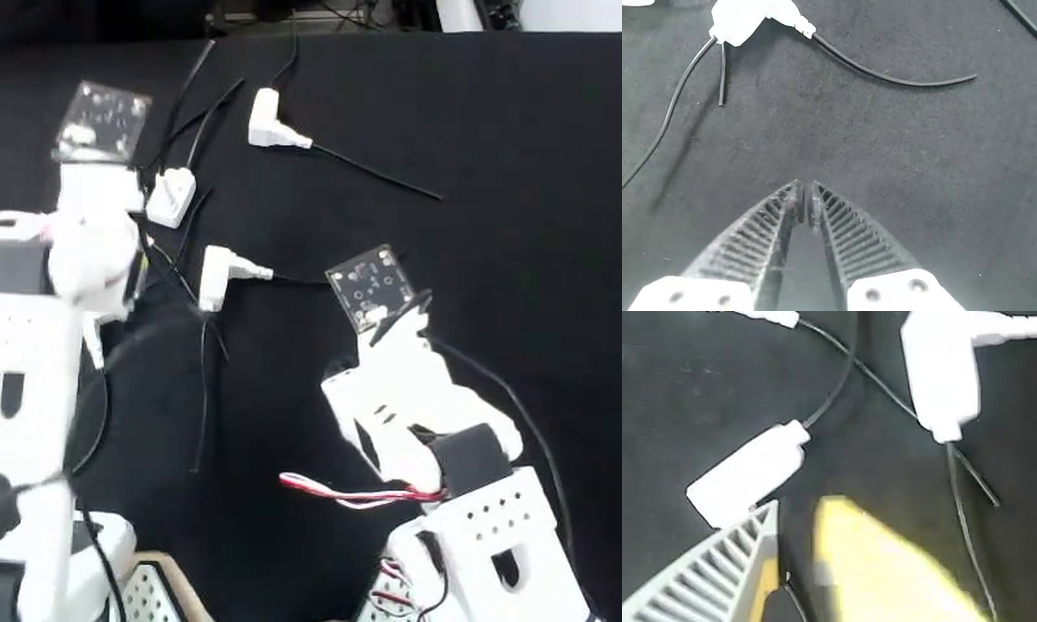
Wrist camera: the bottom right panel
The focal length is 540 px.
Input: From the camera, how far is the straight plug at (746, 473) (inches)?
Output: 8.9 inches
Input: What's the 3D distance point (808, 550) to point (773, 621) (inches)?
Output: 1.4 inches
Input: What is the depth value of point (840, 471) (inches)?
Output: 9.9 inches
